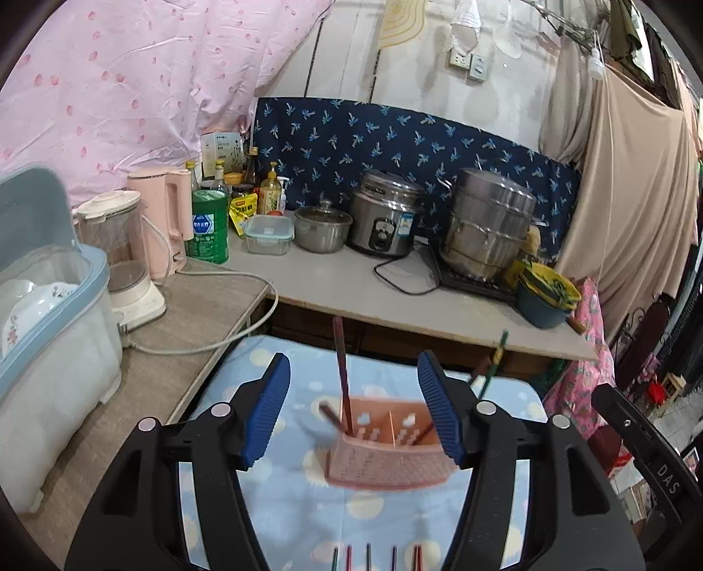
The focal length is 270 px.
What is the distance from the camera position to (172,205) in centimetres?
46.1

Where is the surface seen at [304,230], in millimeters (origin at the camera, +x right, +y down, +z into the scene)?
(-145, -167, 808)

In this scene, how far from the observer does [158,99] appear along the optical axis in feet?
1.362

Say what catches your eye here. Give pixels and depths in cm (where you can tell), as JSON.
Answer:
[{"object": "small pot", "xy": [323, 229], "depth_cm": 79.5}, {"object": "blue dotted cloth", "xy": [281, 505], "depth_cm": 25.5}, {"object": "steel steamer", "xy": [488, 229], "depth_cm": 68.8}, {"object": "covered dish box", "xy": [48, 316]}, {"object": "dark red chopstick", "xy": [343, 374], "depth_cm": 26.1}, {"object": "counter", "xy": [352, 286], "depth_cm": 70.5}]

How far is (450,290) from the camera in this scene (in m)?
0.795

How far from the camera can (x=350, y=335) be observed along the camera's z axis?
0.775 m

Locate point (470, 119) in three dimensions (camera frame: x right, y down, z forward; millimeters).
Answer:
(511, -715, 926)

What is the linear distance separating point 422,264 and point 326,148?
59.8 centimetres

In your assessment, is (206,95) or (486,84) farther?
(486,84)

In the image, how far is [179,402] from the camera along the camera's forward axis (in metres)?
0.293

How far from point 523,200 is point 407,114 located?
1.792 ft

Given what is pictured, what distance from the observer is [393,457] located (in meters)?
0.245

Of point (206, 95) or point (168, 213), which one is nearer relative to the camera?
point (168, 213)

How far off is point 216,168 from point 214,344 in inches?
23.91

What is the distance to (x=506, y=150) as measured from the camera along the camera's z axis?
0.870 meters

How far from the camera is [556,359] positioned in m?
0.765

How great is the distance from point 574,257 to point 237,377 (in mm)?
1284

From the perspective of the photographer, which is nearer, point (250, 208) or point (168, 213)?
point (168, 213)
